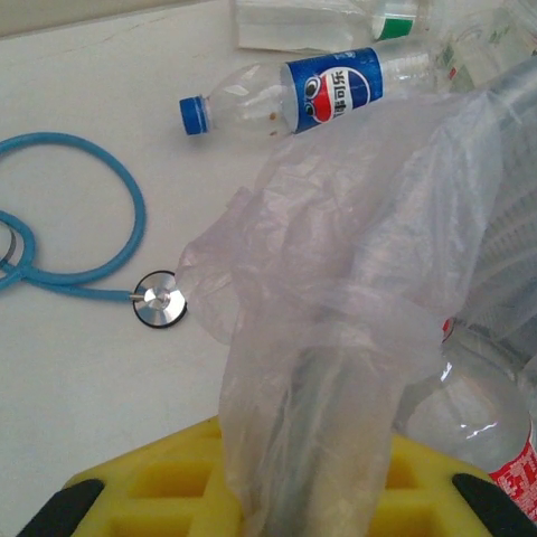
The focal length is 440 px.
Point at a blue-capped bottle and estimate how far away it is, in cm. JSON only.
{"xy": [266, 100], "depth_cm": 35.8}
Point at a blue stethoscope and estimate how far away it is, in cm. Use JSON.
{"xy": [158, 301], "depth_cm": 34.8}
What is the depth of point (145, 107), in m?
0.41
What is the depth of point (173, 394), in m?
0.33
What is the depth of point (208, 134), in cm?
40.4
